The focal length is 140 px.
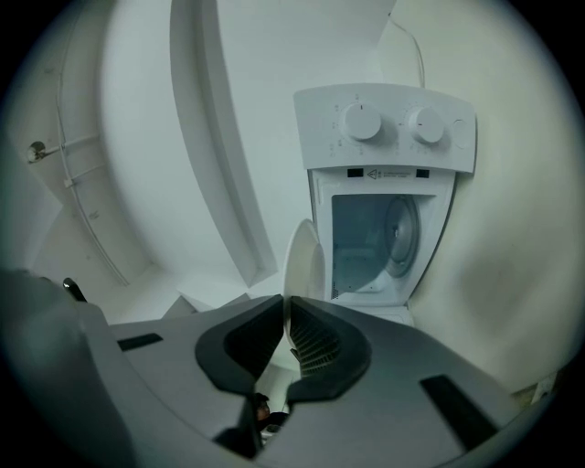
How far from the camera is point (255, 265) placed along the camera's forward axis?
0.89 meters

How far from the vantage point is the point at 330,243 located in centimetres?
24.8

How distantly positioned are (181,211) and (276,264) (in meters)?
0.61

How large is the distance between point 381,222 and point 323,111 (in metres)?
0.45

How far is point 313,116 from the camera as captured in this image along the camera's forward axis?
0.12 meters

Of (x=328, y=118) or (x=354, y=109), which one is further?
(x=328, y=118)

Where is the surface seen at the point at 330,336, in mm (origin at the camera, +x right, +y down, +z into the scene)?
(20, 54, 60)

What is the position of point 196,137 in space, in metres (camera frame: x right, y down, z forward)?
(-0.386, -0.383, 0.431)

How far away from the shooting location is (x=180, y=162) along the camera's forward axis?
1.421ft

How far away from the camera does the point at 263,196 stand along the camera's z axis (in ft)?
2.01

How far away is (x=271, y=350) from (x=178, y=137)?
26.50 inches

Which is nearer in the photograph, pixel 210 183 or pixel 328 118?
pixel 328 118

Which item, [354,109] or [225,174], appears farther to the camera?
[225,174]

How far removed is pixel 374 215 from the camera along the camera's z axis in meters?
0.45

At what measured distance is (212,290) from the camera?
0.82 metres

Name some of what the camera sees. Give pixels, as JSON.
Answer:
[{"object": "plate", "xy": [304, 260]}]

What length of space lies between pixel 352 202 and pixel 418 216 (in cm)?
24.7

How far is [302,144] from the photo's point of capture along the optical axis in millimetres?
145
